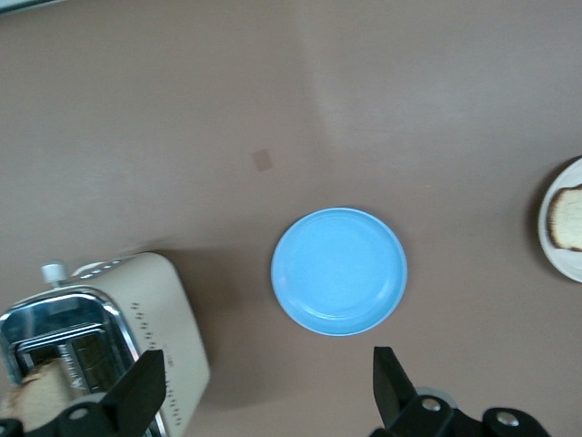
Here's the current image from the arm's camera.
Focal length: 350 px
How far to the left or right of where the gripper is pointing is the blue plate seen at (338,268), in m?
Right 0.078 m
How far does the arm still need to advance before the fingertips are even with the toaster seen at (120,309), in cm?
Around 22.0 cm
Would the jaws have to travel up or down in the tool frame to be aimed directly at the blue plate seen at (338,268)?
Down
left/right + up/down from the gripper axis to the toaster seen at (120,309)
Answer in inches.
Left 7.2 in and down 2.1 in
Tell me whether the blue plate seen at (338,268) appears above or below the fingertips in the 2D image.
Above
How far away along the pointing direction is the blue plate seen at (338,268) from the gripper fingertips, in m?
Around 0.372 m
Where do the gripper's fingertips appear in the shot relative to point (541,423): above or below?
Above
